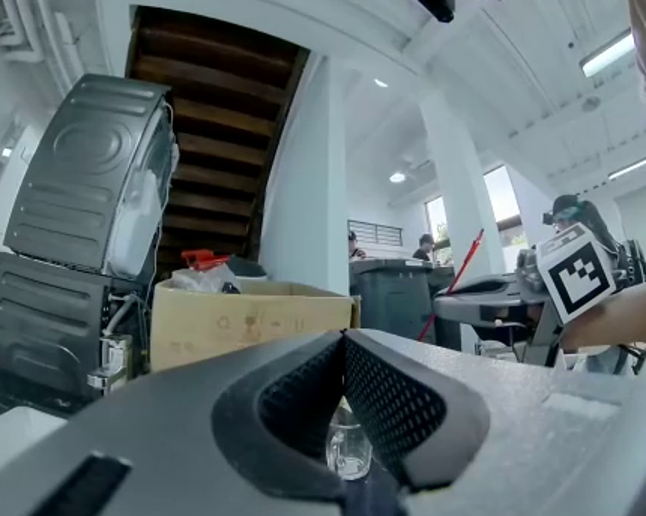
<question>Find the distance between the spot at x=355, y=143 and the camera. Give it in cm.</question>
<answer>About 401.2 cm from the camera.</answer>
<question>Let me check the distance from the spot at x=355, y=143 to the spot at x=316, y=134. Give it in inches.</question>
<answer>Roughly 127.9 in in a straight line.</answer>
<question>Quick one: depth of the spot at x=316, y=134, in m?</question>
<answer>1.210 m from the camera.</answer>
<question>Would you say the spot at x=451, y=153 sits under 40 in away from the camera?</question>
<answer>no</answer>
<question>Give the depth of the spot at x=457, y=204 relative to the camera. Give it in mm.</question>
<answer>Maybe 1265 mm.</answer>
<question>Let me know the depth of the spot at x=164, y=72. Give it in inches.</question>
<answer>Depth: 44.6 in.</answer>
